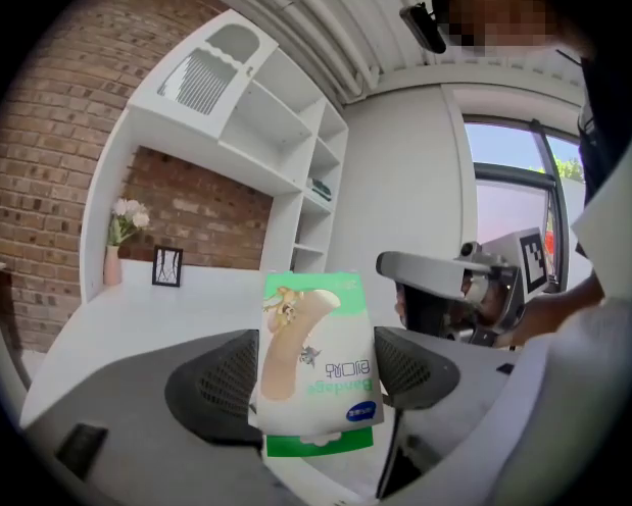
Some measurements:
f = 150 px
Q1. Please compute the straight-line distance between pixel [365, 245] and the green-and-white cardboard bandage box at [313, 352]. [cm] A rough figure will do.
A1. I'd say 108 cm.

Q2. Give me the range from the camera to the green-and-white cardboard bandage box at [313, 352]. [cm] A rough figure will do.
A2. It's about 8 cm away.

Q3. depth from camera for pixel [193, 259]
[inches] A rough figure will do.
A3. I'd say 25 in.

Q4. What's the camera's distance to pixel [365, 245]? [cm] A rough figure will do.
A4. Its depth is about 109 cm.

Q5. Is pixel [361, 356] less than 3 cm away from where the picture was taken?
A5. no

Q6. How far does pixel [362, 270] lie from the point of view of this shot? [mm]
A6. I'd say 1074 mm.

